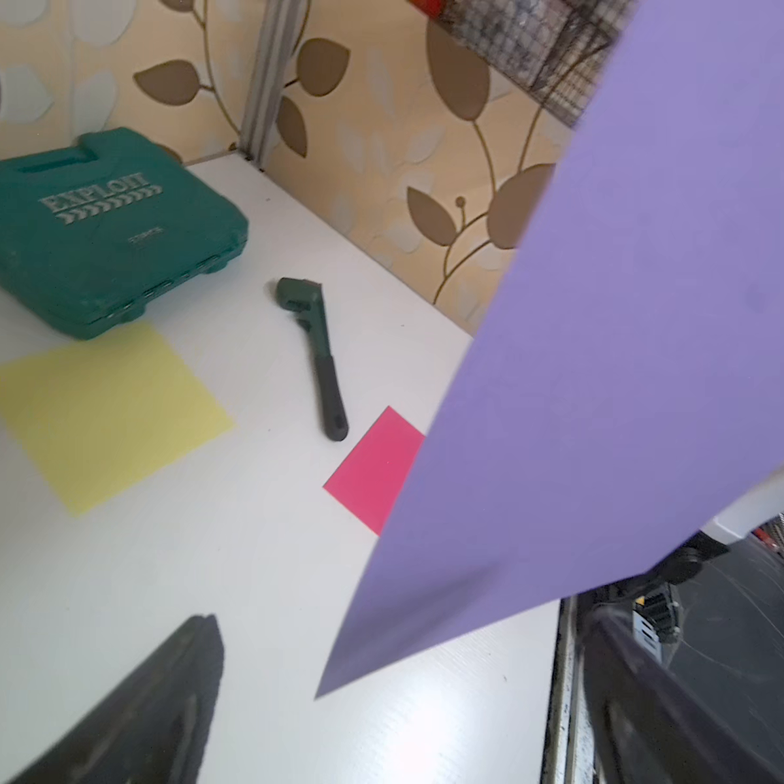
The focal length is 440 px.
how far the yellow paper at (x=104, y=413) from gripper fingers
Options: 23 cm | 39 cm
39 cm
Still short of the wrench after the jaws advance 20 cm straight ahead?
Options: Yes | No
Yes
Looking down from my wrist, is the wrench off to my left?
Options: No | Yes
Yes
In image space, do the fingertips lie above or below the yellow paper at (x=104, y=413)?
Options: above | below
below
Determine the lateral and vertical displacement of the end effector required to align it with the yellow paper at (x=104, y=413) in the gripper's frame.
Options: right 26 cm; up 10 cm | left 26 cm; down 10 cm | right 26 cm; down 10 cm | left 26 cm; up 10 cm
left 26 cm; down 10 cm
